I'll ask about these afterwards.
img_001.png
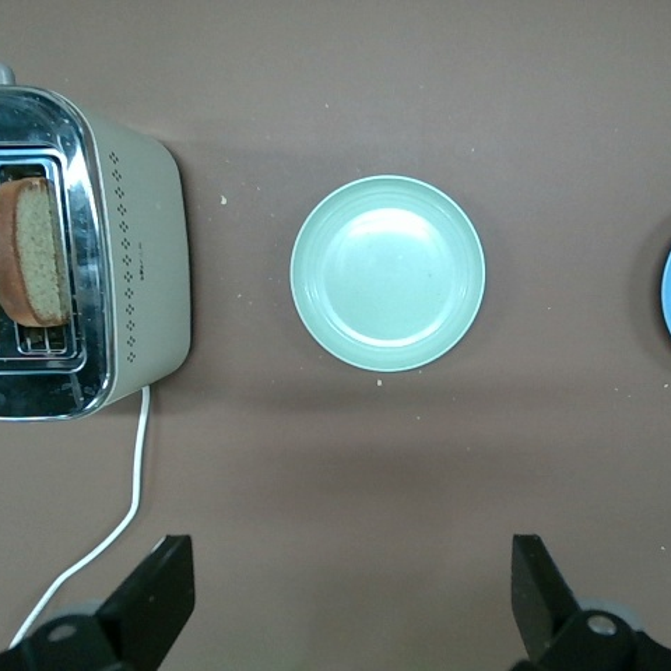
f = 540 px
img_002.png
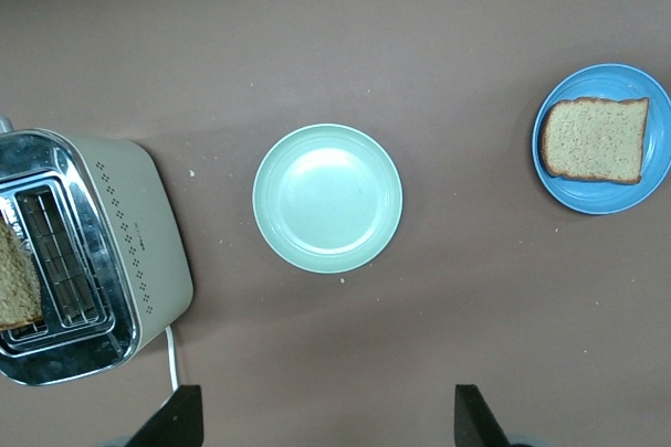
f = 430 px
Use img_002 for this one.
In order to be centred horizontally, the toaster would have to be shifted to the right.
